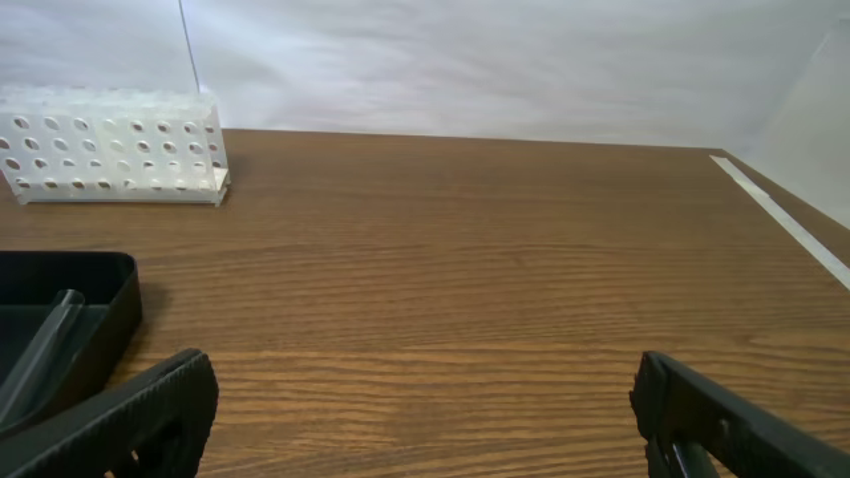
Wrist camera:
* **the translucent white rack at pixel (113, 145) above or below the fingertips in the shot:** above
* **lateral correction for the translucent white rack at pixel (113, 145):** 298mm left
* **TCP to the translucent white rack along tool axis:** 284mm
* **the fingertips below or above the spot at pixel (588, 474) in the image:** above
